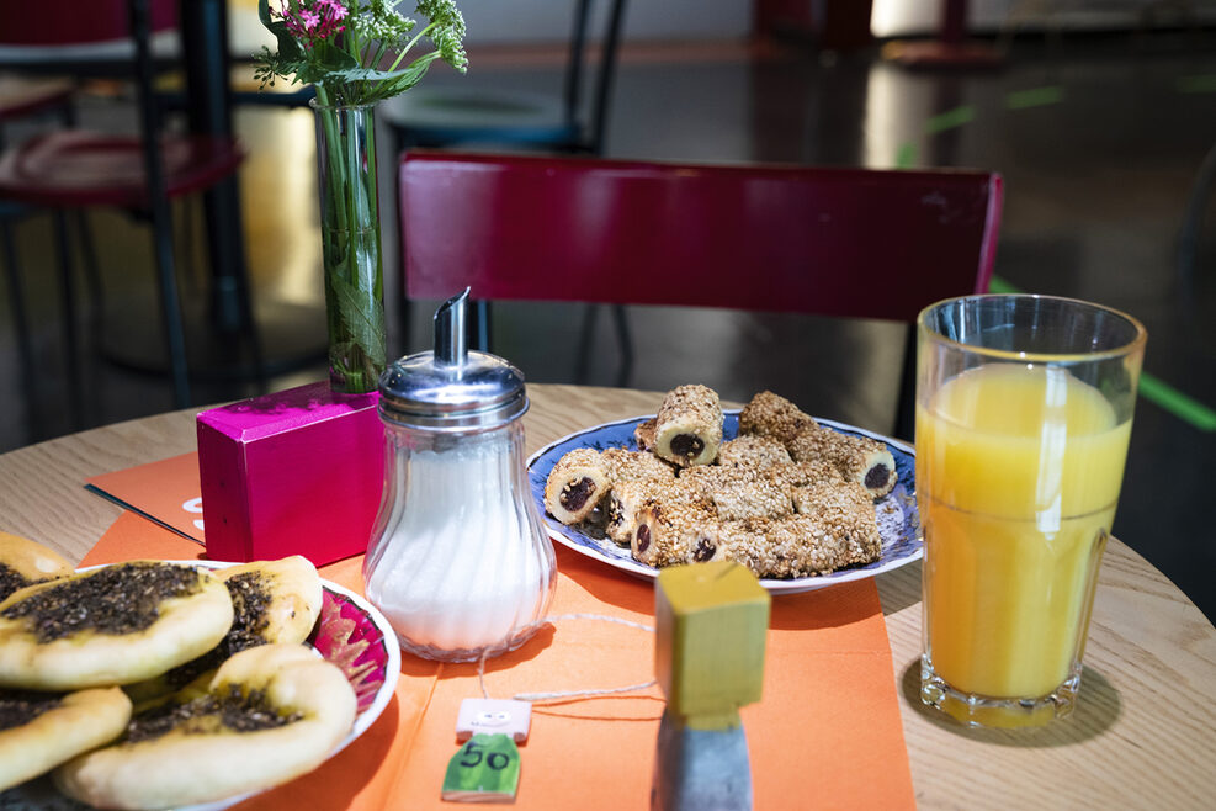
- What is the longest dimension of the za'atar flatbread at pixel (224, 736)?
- 9.6 centimeters
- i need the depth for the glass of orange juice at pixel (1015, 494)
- 61.5 centimeters
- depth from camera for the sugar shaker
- 65.3 centimeters
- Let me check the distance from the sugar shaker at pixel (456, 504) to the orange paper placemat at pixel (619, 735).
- 10.6 centimeters
